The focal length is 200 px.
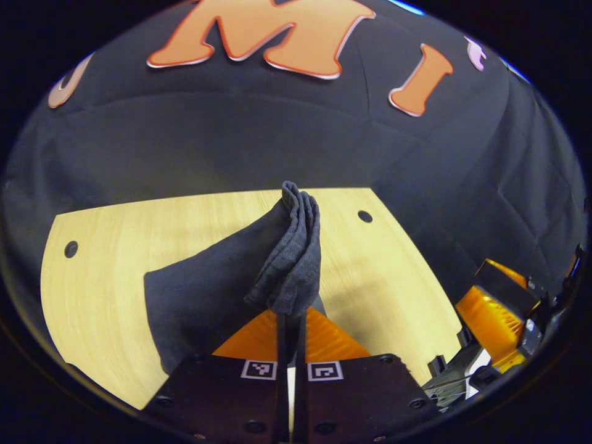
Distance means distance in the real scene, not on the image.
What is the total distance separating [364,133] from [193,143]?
0.45m

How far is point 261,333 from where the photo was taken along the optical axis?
0.10m

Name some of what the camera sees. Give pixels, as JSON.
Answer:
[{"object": "dark grey jeans", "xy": [206, 290]}, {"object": "wooden table", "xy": [102, 235]}]

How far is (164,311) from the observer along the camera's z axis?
286 millimetres

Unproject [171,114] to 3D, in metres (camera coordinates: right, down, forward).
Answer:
(-0.268, -0.268, 0.303)

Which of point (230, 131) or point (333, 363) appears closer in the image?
point (333, 363)

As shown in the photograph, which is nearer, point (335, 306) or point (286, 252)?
point (286, 252)

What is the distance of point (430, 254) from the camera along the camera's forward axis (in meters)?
0.90

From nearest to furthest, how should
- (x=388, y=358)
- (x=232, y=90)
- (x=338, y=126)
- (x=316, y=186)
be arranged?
(x=388, y=358), (x=232, y=90), (x=338, y=126), (x=316, y=186)

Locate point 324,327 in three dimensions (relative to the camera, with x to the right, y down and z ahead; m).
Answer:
(0.018, 0.075, 0.106)

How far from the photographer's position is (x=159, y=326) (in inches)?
10.51

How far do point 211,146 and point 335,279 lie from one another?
0.48 meters

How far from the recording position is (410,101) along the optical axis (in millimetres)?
372

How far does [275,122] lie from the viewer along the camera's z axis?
41.8 centimetres

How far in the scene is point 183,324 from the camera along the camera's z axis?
0.27 meters

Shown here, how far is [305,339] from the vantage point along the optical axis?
0.305 feet

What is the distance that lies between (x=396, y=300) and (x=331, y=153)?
515 mm

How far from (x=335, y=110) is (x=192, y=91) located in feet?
1.07
